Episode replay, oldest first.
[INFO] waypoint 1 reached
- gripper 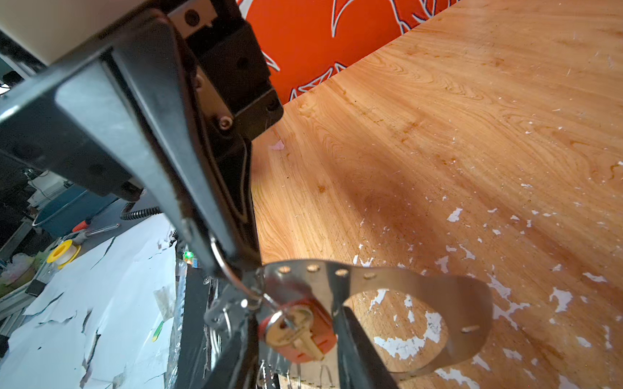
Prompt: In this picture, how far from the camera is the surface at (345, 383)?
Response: 0.087 metres

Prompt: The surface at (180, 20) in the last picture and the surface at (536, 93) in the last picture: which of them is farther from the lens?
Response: The surface at (536, 93) in the last picture

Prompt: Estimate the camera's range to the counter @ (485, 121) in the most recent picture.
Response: 0.341 metres

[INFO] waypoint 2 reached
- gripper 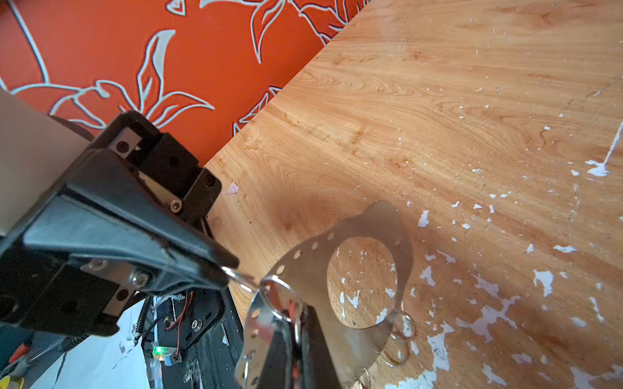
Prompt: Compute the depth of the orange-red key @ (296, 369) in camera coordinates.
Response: 0.071 metres

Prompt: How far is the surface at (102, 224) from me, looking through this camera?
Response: 0.087 metres

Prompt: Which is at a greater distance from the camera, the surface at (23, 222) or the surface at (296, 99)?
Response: The surface at (296, 99)

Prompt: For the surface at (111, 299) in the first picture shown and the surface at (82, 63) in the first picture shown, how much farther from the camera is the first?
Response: 0.319 metres

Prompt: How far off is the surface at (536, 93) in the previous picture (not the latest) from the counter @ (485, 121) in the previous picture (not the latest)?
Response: 0.073 metres

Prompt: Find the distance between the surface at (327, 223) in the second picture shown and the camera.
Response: 0.323 metres

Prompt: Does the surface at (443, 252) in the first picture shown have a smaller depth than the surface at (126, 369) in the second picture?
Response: Yes

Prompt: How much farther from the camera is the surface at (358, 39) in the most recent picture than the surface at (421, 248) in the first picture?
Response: 0.300 metres

